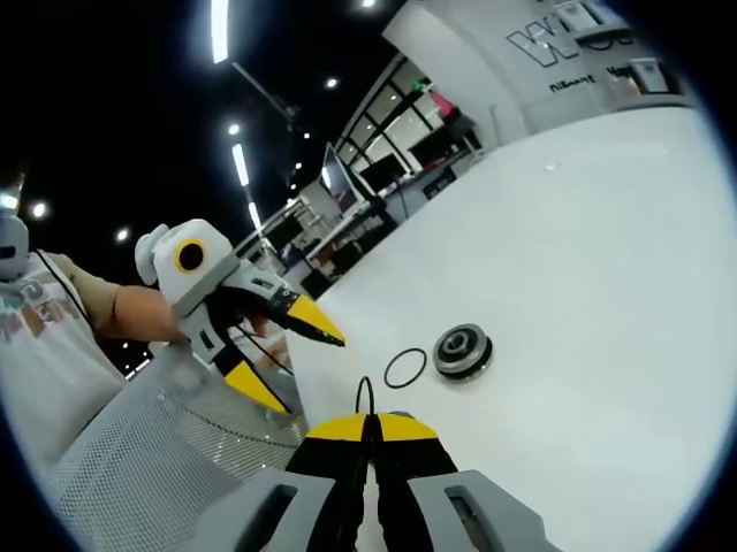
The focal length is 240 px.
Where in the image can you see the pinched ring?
(365, 395)

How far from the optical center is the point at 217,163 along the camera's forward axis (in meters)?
2.169

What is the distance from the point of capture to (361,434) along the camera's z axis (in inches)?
3.11

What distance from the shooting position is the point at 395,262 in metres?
0.458

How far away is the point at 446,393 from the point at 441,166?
80.05 inches

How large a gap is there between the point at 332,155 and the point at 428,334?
708 mm

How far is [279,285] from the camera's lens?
0.597ft

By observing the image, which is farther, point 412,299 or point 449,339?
point 412,299

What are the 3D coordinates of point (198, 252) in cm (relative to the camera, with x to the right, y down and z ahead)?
(-13.5, -3.1, 15.3)

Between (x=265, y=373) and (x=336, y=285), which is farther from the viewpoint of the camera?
(x=336, y=285)

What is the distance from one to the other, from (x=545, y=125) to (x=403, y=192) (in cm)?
122.5

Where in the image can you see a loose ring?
(403, 368)

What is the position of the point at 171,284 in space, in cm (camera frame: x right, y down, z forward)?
(-15.2, -0.6, 13.8)

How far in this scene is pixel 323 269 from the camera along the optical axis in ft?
11.311

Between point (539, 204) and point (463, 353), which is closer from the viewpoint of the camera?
point (463, 353)

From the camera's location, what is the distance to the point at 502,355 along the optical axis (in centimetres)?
14.9

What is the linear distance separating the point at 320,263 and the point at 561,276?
3.423 m

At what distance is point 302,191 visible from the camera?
4057 mm

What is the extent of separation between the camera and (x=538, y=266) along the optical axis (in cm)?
19.0
